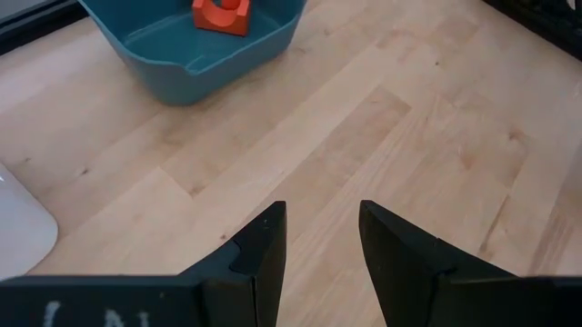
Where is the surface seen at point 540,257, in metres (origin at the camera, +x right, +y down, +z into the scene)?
(0.247, 0.091, 0.291)

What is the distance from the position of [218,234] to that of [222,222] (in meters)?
0.011

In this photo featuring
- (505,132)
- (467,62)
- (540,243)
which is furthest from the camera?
(467,62)

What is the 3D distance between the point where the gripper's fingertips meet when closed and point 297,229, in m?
0.163

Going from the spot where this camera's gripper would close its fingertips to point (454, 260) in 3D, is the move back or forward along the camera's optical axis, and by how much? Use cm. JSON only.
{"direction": "back", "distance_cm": 4.7}

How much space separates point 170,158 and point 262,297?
24.3 centimetres

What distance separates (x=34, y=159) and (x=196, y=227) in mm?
159

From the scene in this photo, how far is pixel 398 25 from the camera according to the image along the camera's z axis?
41.4 centimetres

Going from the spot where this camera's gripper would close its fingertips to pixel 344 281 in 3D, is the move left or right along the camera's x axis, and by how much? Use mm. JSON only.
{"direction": "right", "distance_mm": 34}

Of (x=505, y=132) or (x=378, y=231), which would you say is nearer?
(x=378, y=231)

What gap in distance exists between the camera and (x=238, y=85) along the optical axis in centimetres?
32.8

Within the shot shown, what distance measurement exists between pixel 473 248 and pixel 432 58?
0.824 ft

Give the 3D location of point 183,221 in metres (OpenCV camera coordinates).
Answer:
(-0.096, 0.048, 0.256)

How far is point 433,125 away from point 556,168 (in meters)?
0.156

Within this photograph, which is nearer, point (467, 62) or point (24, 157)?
point (24, 157)

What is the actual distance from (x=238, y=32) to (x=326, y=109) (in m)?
0.142

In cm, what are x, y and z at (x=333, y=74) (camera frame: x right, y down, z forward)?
(4.8, -11.1, 35.6)

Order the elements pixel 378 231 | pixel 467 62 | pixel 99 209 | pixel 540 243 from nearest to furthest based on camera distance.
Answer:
pixel 378 231 → pixel 99 209 → pixel 540 243 → pixel 467 62

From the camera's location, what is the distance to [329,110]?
332 millimetres

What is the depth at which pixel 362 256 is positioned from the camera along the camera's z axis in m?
0.266

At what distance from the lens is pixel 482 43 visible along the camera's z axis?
1.394 feet

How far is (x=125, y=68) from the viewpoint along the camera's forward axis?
1.036 ft

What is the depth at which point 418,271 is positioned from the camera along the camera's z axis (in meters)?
0.064

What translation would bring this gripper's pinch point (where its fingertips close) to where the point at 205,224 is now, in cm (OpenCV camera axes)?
(-8.7, 3.2, 14.8)

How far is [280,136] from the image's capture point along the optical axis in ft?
1.011

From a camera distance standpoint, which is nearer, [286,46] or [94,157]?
[94,157]

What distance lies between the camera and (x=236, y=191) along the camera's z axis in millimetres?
275
